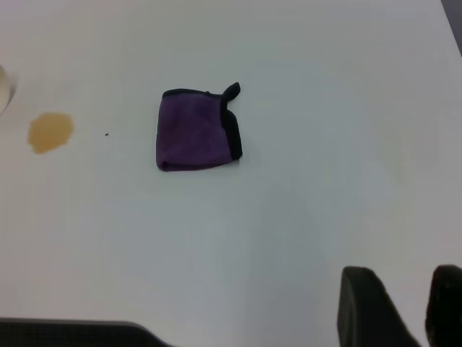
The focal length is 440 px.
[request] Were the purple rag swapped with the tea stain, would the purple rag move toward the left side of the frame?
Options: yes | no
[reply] yes
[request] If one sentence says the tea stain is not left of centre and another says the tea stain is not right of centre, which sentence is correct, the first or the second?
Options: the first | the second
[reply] the second
